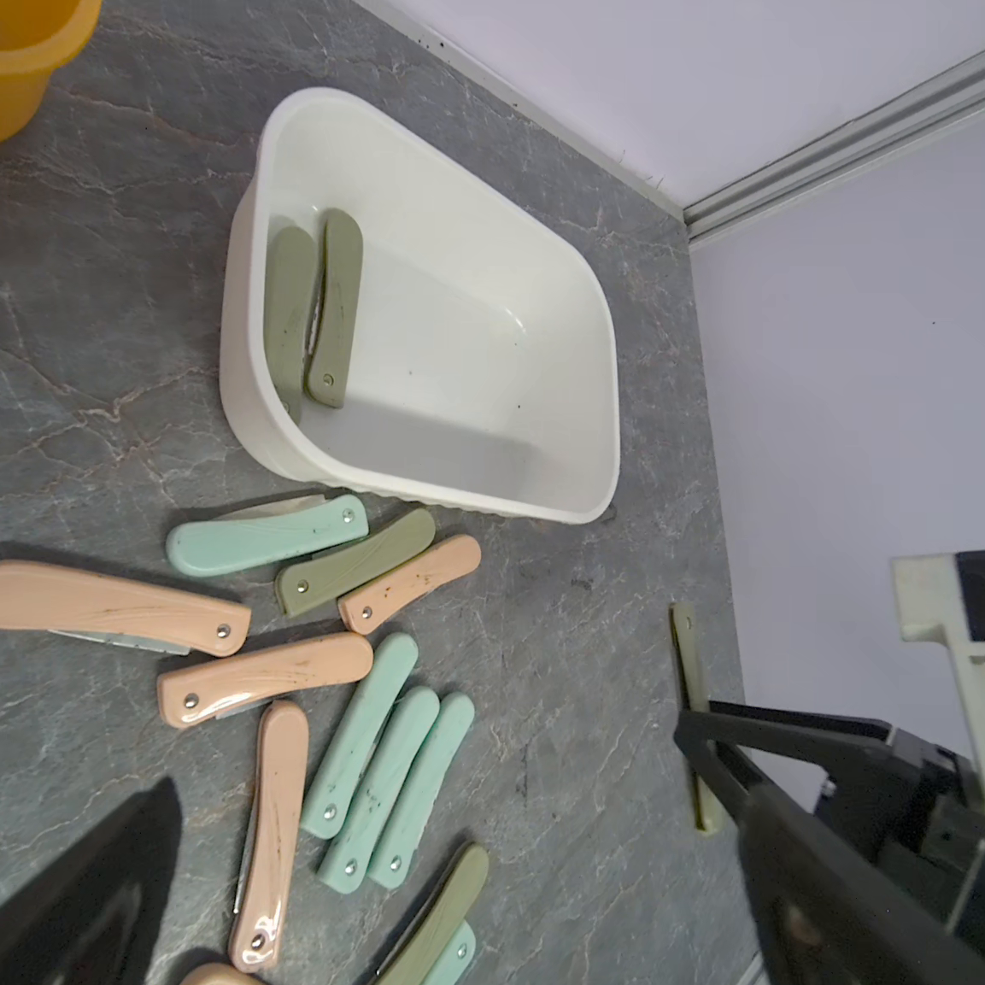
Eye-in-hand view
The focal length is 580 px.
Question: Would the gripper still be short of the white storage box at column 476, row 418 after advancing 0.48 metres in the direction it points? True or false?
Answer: False

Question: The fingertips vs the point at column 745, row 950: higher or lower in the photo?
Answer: Higher

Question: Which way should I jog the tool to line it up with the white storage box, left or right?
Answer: Right

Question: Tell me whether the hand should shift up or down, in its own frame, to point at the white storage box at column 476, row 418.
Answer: Down

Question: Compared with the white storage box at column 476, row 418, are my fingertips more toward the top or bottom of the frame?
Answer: Bottom

